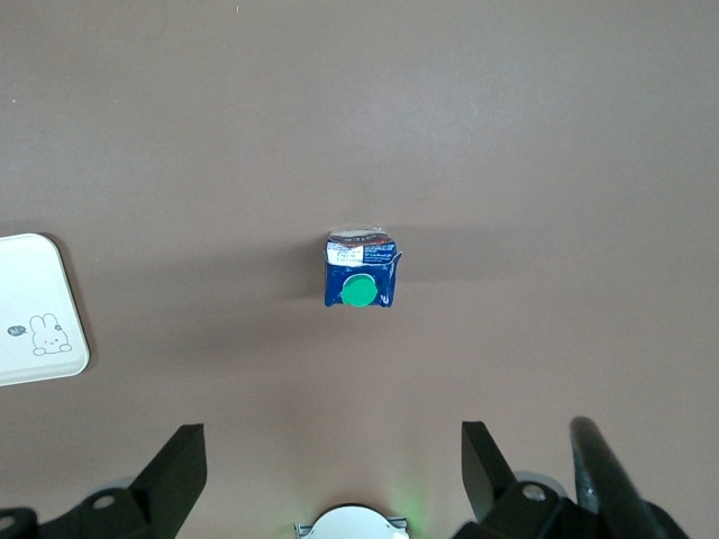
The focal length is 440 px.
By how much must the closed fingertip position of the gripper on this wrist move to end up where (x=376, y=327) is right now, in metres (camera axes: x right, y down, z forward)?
(0.033, 0.024, 0.483)

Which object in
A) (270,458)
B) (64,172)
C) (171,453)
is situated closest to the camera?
(171,453)

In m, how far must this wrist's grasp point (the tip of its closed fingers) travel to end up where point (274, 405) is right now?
0.550

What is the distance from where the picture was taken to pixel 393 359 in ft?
2.160

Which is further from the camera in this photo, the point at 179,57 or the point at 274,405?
the point at 274,405

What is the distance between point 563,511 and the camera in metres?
0.099

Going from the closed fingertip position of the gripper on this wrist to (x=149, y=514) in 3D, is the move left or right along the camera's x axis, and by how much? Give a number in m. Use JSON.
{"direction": "left", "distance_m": 0.044}

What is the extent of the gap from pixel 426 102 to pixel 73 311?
590 millimetres

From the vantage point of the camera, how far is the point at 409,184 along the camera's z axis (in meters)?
0.601

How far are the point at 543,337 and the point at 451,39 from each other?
437 millimetres

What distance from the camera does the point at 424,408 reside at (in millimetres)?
677

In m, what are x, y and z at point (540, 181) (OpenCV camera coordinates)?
(0.246, -0.124, 0.598)

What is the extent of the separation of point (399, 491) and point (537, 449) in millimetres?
233

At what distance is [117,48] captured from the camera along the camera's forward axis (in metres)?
0.565

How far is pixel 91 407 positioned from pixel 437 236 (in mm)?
600

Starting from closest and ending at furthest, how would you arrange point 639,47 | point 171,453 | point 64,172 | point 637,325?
point 171,453, point 639,47, point 64,172, point 637,325

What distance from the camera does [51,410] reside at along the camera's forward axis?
682mm

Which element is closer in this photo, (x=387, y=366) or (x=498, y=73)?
(x=498, y=73)

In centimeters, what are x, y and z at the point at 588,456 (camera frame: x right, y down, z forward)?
(9.4, 7.7, 17.8)

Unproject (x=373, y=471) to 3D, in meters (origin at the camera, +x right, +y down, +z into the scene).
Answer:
(0.018, 0.324, 0.703)

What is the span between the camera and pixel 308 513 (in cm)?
72.3

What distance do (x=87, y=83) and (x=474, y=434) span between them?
0.665 meters

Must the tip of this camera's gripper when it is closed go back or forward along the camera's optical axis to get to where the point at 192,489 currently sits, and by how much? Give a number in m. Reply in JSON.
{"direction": "back", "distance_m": 0.026}

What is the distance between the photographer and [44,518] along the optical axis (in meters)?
0.728

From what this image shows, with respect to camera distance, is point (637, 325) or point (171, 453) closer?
point (171, 453)

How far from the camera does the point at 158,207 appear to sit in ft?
2.002

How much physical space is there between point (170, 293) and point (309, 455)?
33.5cm
